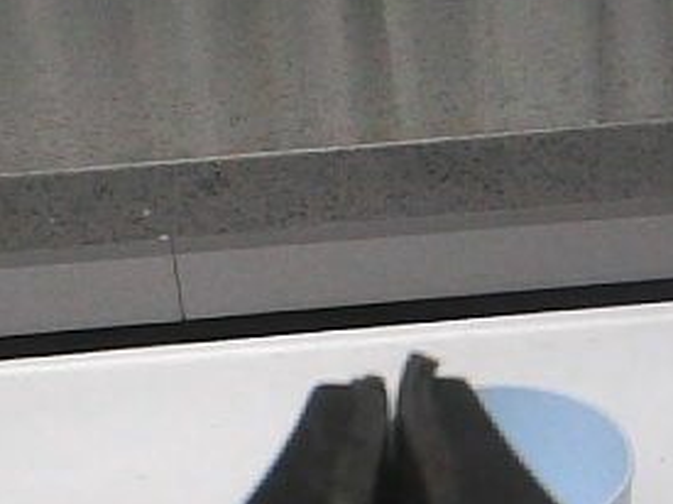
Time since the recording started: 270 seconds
How far are point (493, 299) and point (258, 365) from each other? Measure in centimetres. Number only.
Answer: 12.3
Which is more close to camera, the spot located at (564, 451) or point (446, 299)?
Answer: spot located at (564, 451)
how far away is point (446, 299) from the spot located at (564, 451)
Measure in centimetres. Number only.
Answer: 24.0
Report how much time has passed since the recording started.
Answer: 270 seconds
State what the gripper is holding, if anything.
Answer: The gripper does not appear to be holding anything.
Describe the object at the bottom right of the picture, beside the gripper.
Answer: It is a smooth, light blue object with a rounded outline, partly hidden by the gripper.
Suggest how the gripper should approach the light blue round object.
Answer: Approach it slowly and line up the fingers with its edge before closing them gently.
Does point (493, 299) sit beyond the 100 centimetres mark from the camera?
Answer: No
